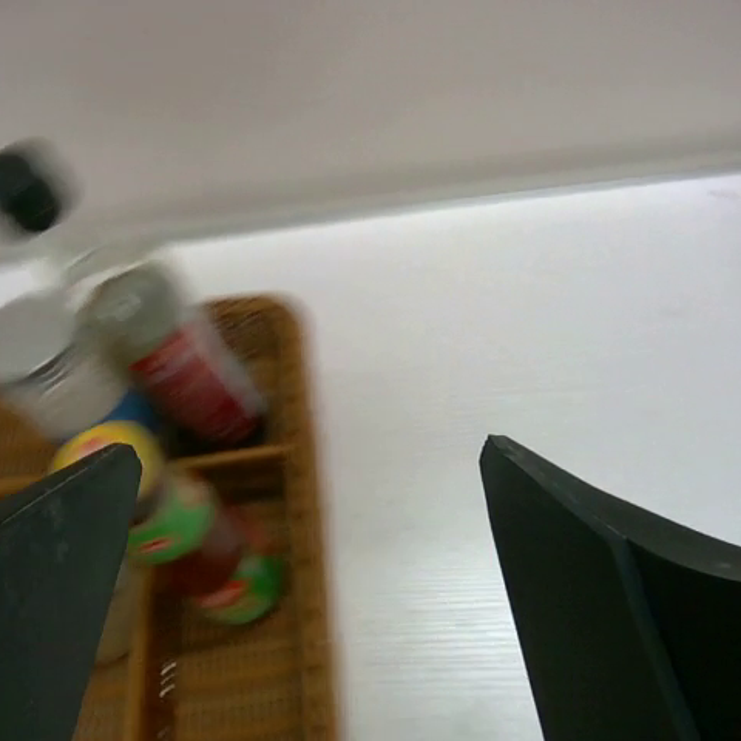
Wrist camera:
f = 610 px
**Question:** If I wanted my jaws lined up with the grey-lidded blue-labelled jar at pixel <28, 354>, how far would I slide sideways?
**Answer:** Left by 0.148 m.

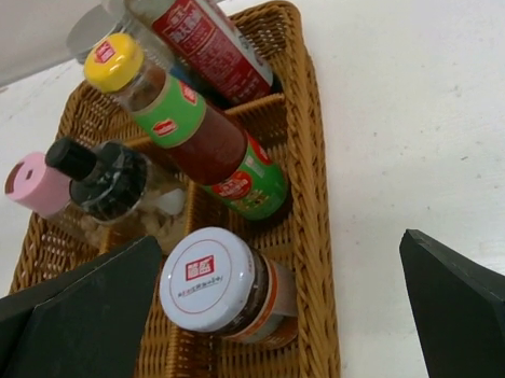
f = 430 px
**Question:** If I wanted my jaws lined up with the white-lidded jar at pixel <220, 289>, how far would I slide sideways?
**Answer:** Left by 0.035 m.

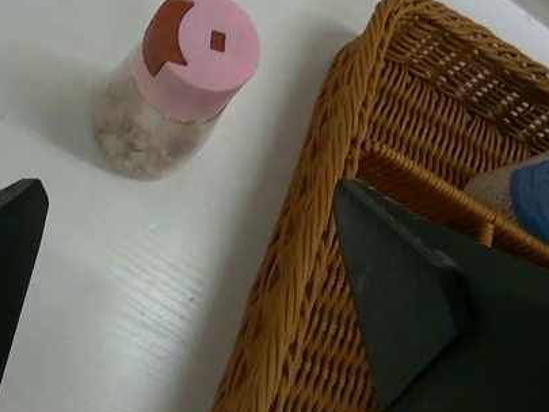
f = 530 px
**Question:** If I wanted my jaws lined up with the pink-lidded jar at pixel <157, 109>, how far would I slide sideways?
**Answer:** Left by 0.015 m.

